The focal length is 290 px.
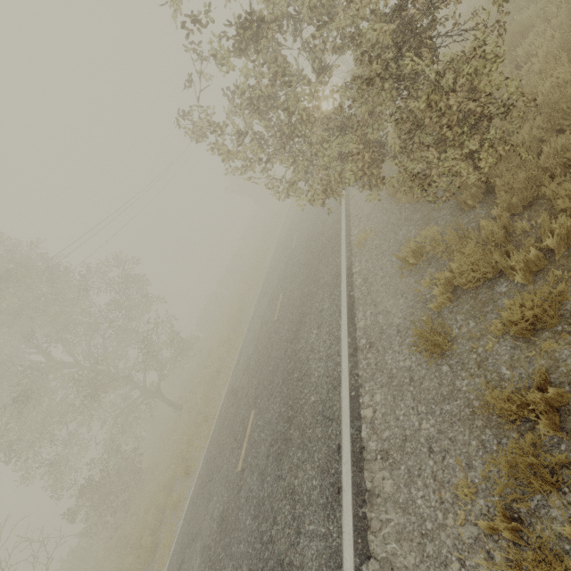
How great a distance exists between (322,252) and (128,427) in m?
16.8

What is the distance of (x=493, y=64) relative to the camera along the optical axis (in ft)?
11.9

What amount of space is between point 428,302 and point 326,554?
12.8 feet

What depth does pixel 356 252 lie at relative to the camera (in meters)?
8.26

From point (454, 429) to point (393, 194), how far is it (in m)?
6.20

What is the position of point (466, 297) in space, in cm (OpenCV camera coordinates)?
(268, 18, 424)

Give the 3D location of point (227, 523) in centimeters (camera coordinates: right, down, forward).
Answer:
(-121, 500, 600)

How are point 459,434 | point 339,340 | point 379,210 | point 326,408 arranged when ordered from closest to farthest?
point 459,434 → point 326,408 → point 339,340 → point 379,210

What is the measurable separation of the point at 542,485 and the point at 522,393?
82cm

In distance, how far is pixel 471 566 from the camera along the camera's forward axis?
2623mm

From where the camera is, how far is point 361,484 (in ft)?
13.1

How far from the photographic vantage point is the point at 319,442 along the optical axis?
5012 mm

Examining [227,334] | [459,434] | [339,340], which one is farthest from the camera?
[227,334]

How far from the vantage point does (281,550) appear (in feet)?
14.4

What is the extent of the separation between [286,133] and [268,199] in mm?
32696

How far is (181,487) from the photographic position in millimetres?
10625

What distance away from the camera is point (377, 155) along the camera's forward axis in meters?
5.74

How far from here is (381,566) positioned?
325cm

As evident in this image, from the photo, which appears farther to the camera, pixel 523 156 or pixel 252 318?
pixel 252 318

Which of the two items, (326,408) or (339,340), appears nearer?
(326,408)

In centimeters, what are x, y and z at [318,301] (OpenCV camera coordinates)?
(97, 45, 824)

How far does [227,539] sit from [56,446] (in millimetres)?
14152

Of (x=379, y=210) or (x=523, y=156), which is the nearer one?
(x=523, y=156)
